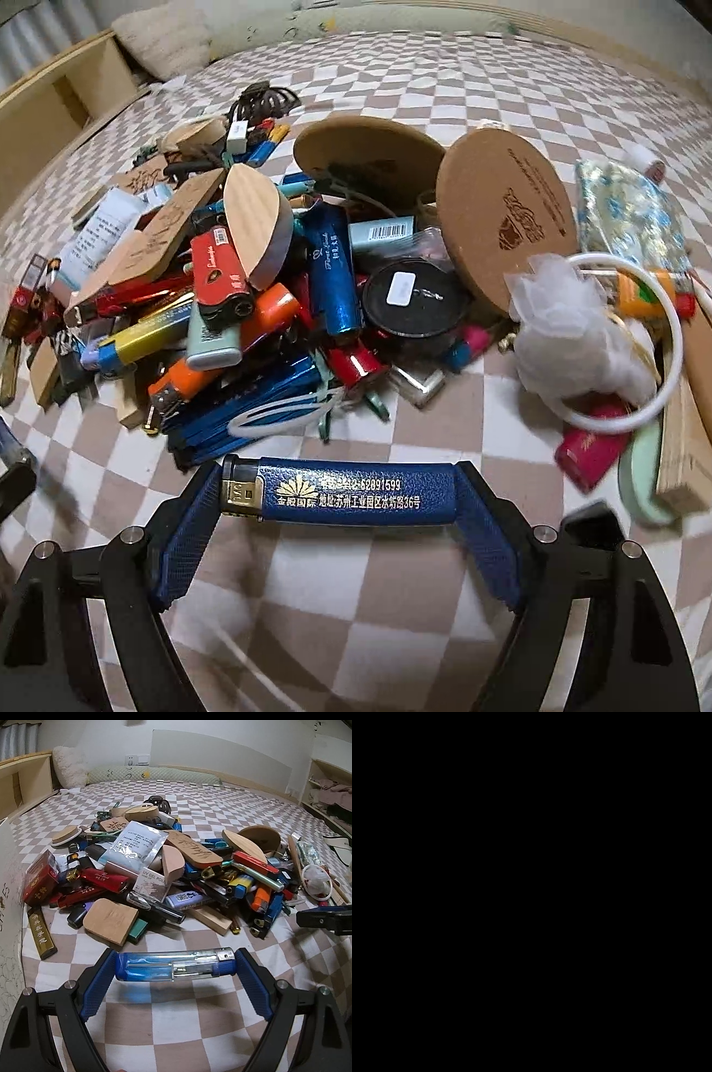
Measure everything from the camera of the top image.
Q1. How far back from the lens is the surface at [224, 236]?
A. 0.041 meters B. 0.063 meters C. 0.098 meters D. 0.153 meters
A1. D

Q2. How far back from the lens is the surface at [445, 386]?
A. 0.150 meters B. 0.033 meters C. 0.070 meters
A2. A

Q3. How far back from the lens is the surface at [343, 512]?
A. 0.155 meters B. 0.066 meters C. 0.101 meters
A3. C

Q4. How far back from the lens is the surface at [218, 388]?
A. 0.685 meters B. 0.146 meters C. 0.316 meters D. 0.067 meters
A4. B

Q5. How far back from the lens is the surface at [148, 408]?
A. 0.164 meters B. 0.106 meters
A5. A

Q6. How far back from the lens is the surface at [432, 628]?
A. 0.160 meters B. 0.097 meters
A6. B

